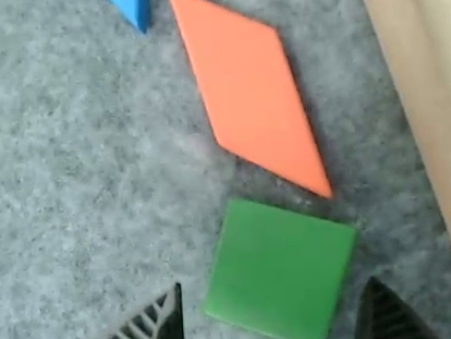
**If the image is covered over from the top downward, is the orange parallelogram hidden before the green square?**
yes

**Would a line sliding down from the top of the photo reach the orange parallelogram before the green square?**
yes

